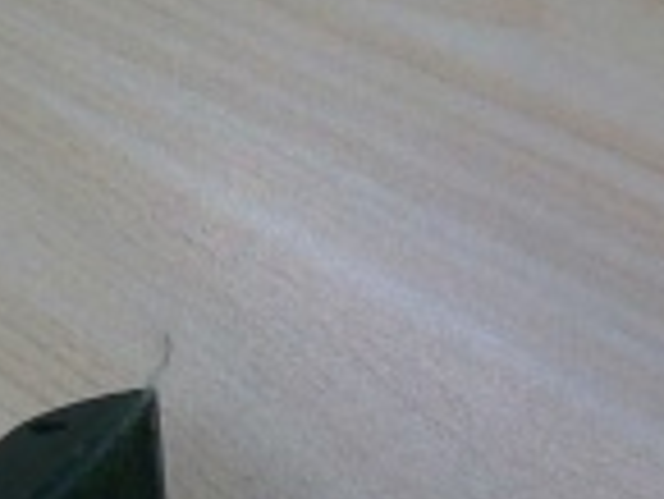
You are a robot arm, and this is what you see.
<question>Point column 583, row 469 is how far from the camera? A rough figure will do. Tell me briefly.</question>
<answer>Depth: 103 mm.</answer>
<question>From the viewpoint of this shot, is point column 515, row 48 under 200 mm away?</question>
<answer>Yes.</answer>
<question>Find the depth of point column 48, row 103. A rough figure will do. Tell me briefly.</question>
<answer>145 mm from the camera.</answer>
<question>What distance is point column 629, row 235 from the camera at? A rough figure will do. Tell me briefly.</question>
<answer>That's 120 mm.</answer>
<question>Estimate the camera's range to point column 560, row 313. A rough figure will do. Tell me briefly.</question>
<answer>It's roughly 115 mm from the lens.</answer>
